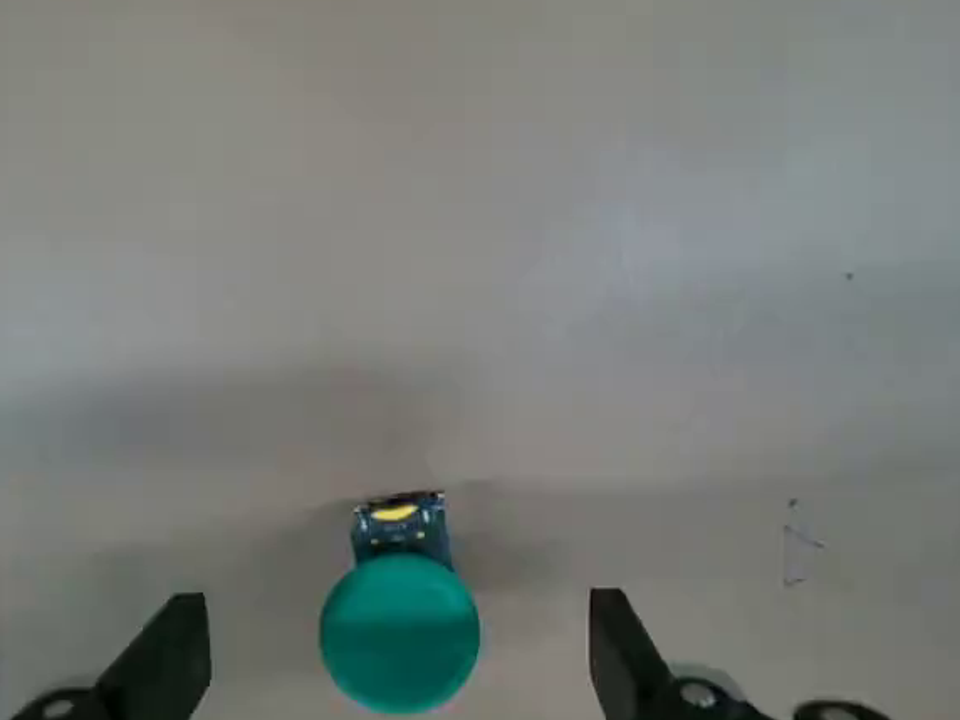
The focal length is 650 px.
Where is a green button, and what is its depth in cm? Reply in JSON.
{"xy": [400, 626], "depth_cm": 15.7}
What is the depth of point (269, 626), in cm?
22.8
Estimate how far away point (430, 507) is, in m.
0.206
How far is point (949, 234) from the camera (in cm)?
22.3
